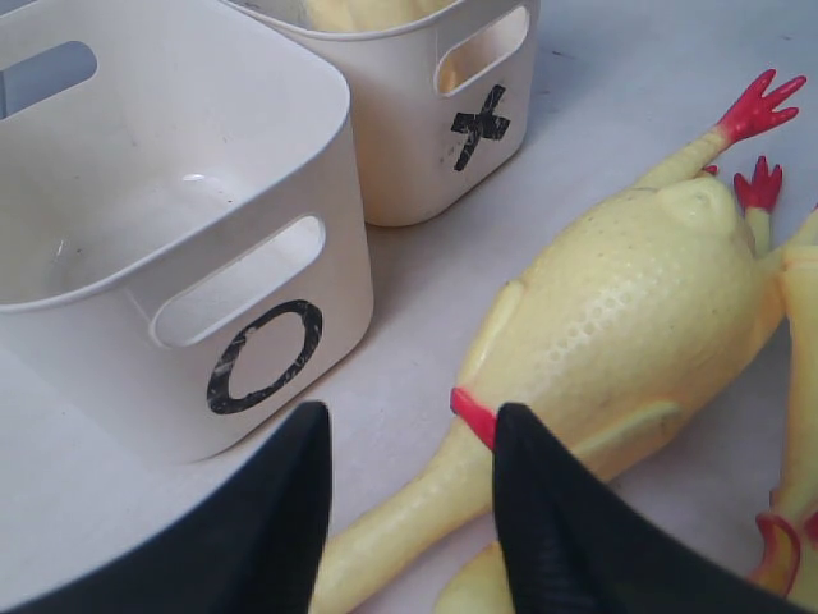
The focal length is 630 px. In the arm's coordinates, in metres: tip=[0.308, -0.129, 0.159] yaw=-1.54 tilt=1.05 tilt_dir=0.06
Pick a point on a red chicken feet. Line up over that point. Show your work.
Red chicken feet: pixel (750, 115)
Where the gripper would land: below the image
Gap right in the image: about 0.156 m
Gap up in the image: about 0.196 m
Image right, in the arm's axes = (cos(yaw), sin(yaw)) = (cos(-1.54), sin(-1.54)) = (0.031, -1.000)
Image up, in the arm's axes = (-sin(yaw), cos(yaw)) = (1.000, 0.031)
Move = gap right * image right + gap up * image up = 0.156 * (0.031, -1.000) + 0.196 * (1.000, 0.031) = (0.201, -0.150) m
Goal = tip + move = (0.308, -0.129) + (0.201, -0.150) = (0.509, -0.279) m
Length of the move = sqrt(0.201^2 + (-0.150)^2) = 0.251 m
Lined up to begin with (within 0.02 m)? 0.251 >= 0.02, so no
